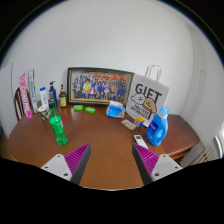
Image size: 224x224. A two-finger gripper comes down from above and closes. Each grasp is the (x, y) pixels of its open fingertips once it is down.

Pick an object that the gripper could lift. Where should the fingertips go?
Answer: [[44, 110], [60, 108]]

